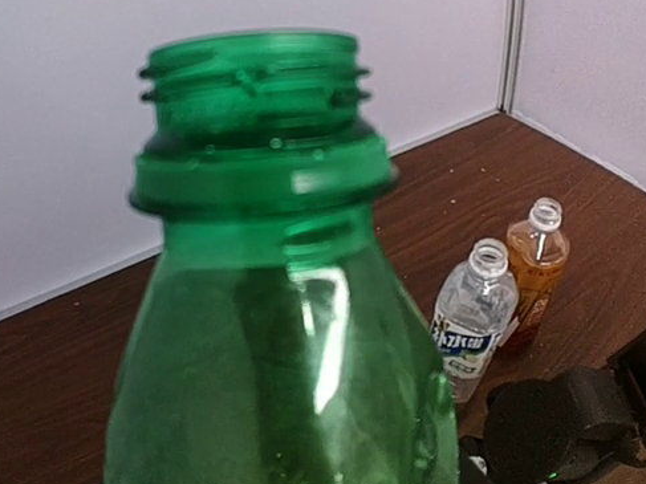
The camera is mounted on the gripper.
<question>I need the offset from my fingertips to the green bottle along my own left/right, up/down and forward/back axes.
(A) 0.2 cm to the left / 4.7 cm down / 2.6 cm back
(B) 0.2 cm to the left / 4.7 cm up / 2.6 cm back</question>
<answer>B</answer>
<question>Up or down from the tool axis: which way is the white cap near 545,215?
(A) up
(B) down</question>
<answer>B</answer>
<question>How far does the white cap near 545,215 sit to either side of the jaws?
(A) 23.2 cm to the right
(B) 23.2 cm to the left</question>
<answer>A</answer>
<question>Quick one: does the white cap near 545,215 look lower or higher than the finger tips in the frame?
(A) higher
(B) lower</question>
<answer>A</answer>
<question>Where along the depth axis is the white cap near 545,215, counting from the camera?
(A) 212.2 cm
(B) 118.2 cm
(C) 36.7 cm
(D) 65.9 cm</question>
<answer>C</answer>
